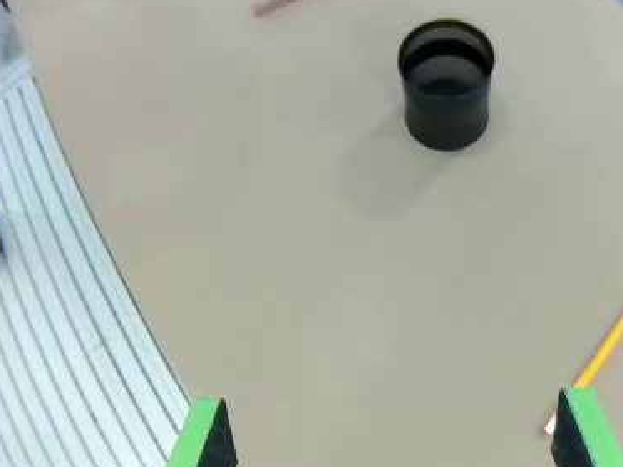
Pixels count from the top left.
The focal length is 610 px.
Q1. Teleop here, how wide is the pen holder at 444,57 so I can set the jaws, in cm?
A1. approx. 7.1cm

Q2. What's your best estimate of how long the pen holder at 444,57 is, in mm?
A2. approx. 120mm

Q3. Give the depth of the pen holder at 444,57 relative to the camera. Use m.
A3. approx. 0.549m

